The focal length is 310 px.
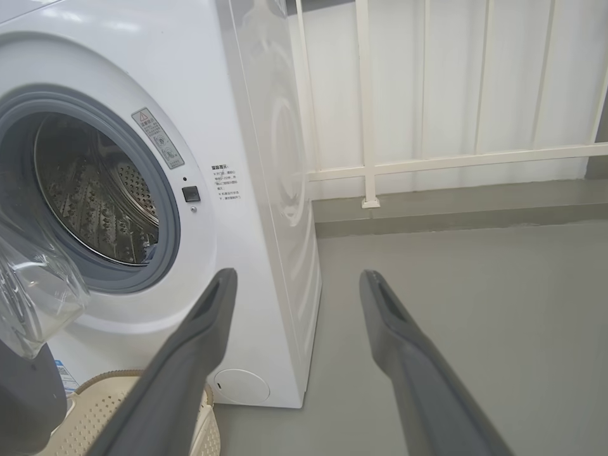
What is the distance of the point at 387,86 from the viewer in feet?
4.092

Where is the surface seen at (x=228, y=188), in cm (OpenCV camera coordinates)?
(-9.7, -5.1, 39.9)

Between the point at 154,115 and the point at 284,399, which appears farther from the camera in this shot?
the point at 284,399

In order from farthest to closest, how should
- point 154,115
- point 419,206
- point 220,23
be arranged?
point 419,206 > point 154,115 > point 220,23

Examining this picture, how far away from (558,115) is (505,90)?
236mm

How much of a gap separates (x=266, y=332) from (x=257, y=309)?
0.050 meters

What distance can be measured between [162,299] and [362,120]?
1.067m

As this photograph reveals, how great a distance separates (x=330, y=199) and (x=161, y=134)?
3.619 feet

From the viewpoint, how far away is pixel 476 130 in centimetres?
123.7

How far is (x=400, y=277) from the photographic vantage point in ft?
3.200

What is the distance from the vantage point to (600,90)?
115.9cm

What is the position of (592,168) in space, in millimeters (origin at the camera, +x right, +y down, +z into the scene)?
(1181, -245, 1313)

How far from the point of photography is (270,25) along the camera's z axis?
0.512 meters

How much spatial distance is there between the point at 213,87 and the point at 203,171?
0.099m

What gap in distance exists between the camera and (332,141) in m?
1.352

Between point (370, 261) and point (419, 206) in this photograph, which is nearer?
point (370, 261)

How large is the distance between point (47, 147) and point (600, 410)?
111.5cm

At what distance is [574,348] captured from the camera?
0.648 m

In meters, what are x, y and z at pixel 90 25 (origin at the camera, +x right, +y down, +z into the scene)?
(-0.237, -0.225, 0.341)

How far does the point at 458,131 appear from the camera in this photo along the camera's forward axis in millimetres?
1275

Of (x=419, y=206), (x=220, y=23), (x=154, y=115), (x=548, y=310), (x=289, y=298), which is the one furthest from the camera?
(x=419, y=206)

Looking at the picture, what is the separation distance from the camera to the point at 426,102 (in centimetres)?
124.8

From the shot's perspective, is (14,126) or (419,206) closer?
(14,126)
